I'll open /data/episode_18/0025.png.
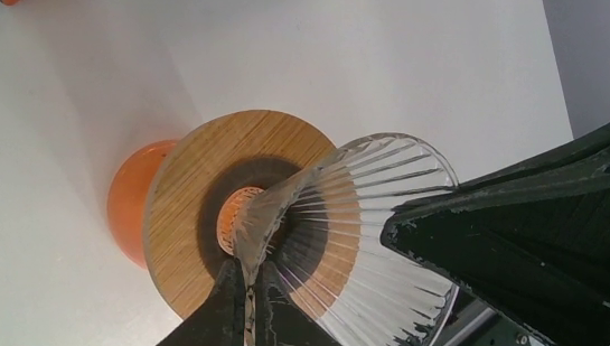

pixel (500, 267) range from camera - 0.167 m.
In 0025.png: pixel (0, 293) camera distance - 0.264 m.
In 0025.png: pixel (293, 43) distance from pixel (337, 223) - 0.206 m.
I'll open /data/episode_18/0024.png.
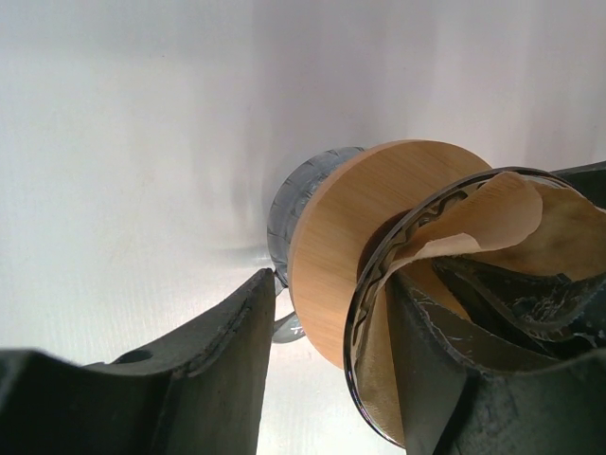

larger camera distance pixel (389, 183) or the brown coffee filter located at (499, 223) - Pixel (389, 183).
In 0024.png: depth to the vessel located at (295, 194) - 0.244 m.
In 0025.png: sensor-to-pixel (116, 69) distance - 0.297 m.
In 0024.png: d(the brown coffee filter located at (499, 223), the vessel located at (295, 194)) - 0.146 m.
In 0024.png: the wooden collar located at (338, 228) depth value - 0.177 m.
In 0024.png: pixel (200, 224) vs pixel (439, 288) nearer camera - Pixel (439, 288).
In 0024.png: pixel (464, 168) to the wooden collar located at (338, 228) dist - 0.064 m.
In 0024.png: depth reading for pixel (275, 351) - 0.305 m.
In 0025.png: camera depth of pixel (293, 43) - 0.364 m.
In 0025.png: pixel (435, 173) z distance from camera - 0.183 m.
